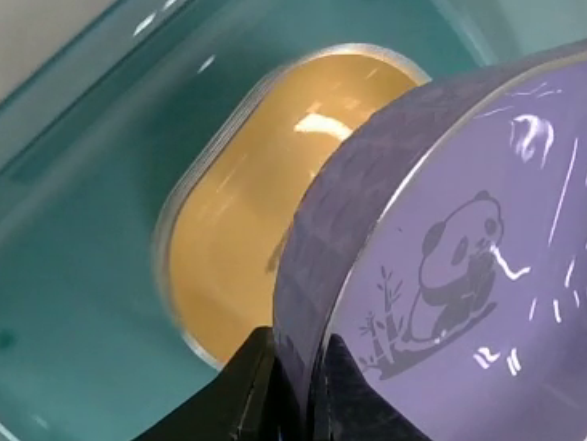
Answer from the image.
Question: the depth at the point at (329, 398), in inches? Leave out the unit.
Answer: 3.8

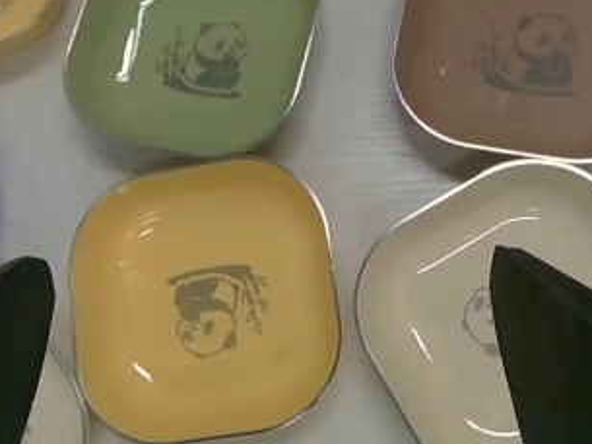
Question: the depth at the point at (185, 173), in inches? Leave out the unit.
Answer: 17.0

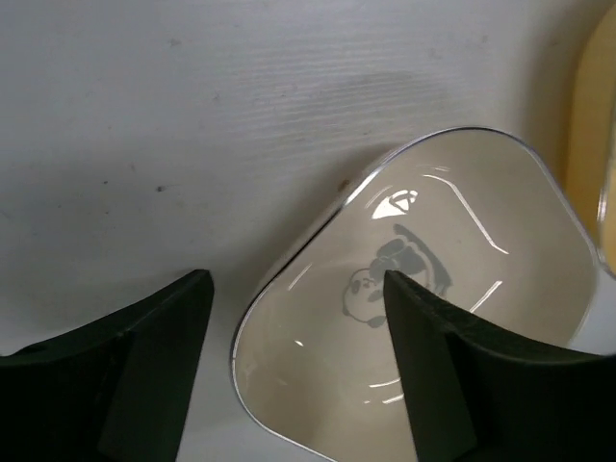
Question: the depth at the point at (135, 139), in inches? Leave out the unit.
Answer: 5.0

